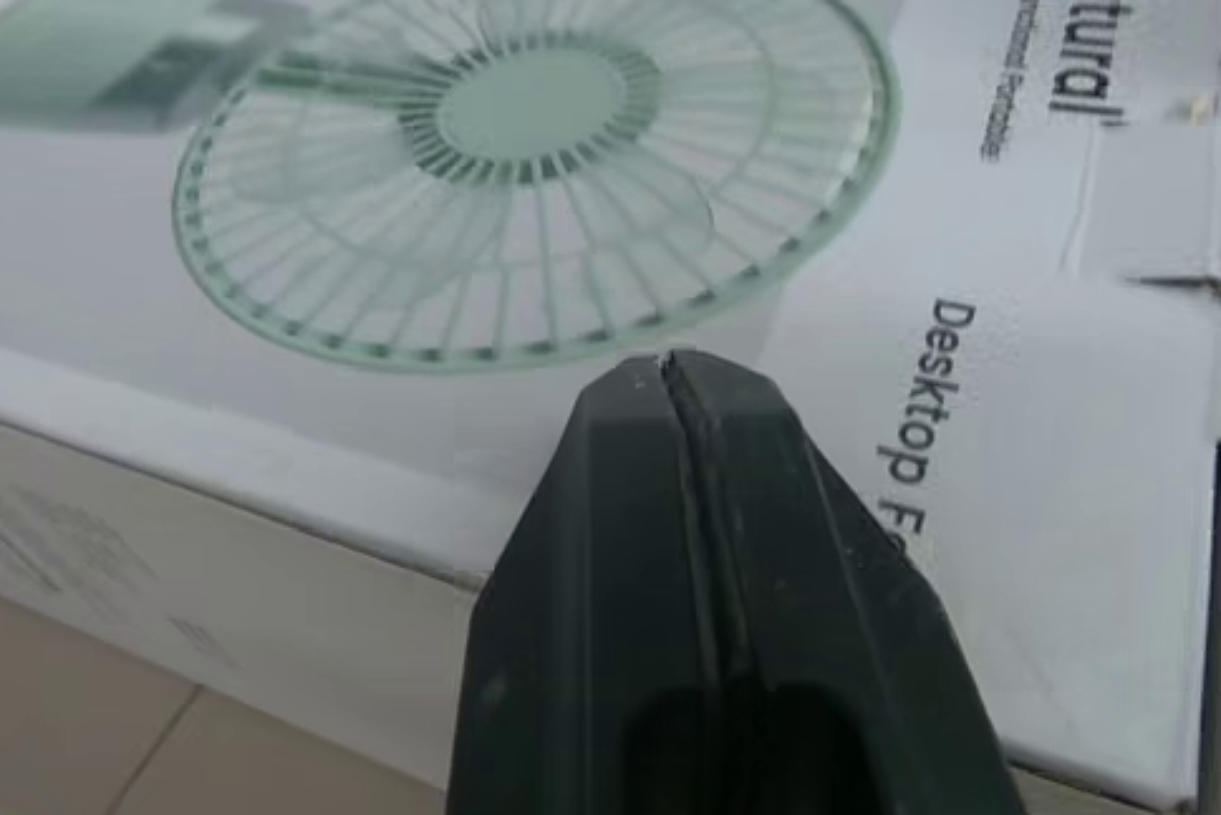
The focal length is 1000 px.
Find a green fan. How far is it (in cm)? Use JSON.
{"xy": [541, 152], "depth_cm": 14.6}
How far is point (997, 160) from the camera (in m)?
0.131
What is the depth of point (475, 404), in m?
0.112
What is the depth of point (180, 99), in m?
0.172
